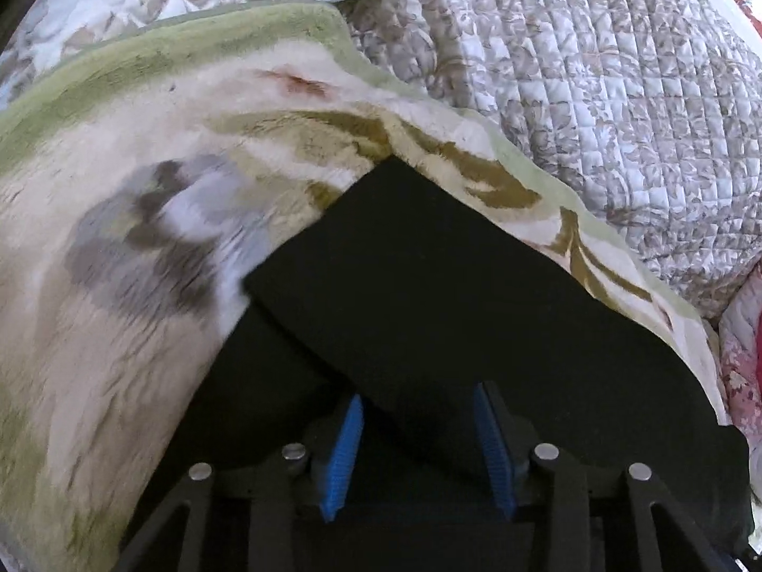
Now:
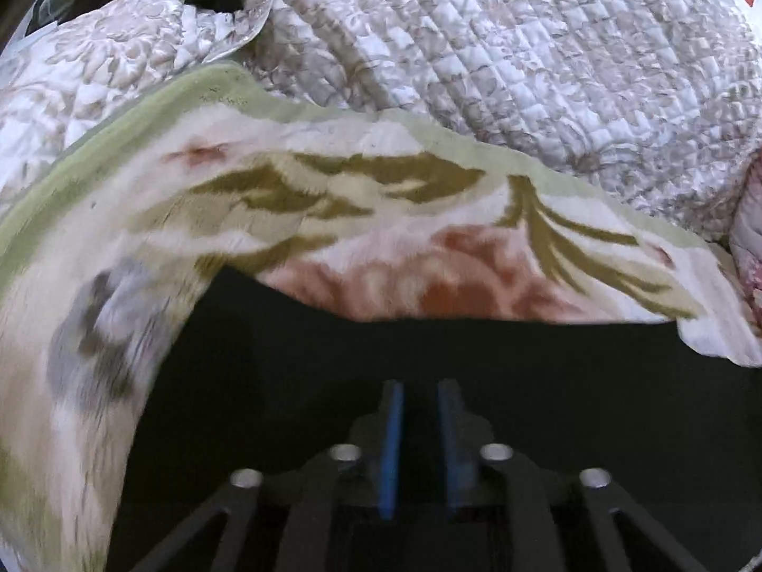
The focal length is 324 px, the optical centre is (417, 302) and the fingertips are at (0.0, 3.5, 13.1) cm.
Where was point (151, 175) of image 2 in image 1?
[242, 83]
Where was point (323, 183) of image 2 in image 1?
[420, 157]
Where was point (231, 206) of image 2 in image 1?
[343, 144]
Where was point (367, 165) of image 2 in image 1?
[456, 156]
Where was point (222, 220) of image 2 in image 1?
[332, 154]
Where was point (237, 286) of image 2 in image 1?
[345, 225]
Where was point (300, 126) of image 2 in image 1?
[390, 95]
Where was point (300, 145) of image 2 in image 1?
[406, 114]
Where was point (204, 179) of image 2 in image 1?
[309, 108]
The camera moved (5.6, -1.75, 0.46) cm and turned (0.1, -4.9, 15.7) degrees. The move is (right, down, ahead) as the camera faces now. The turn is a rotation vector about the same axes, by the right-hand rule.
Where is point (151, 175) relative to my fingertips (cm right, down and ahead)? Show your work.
Match in image 1: (242, 83)
Lens distortion: too large to triangulate
Depth by eye ≈ 15.9 cm
Right of the camera ≈ -18.9 cm
Down from the camera ≈ -9.0 cm
From the fingertips = (right, down, depth) − fingertips = (-18.9, -9.0, 15.9) − (0.0, 3.5, 13.1) = (-18.9, -12.5, 2.8) cm
If I closed now, would that point be between the fingertips? no
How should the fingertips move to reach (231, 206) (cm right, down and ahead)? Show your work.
Match in image 1: (343, 144)
Lens distortion: too large to triangulate
Depth by eye ≈ 15.3 cm
Right of the camera ≈ -10.3 cm
Down from the camera ≈ -5.3 cm
From the fingertips = (right, down, depth) − fingertips = (-10.3, -5.3, 15.3) − (0.0, 3.5, 13.1) = (-10.3, -8.8, 2.2) cm
If I closed now, would that point be between the fingertips? no
